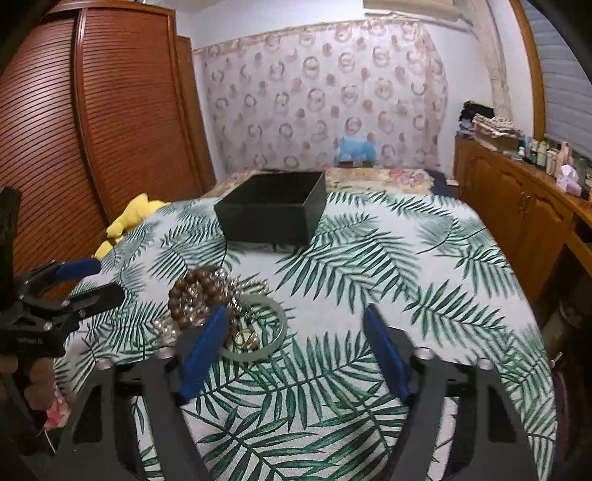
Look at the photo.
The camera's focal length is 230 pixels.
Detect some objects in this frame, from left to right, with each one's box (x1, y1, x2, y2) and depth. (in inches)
yellow plush toy: [94, 193, 168, 260]; 26.0 in
patterned curtain: [201, 18, 448, 174]; 61.6 in
black box: [214, 172, 326, 246]; 10.2 in
jade bangle: [219, 294, 287, 362]; 6.7 in
gold ring: [234, 328, 260, 350]; 6.9 in

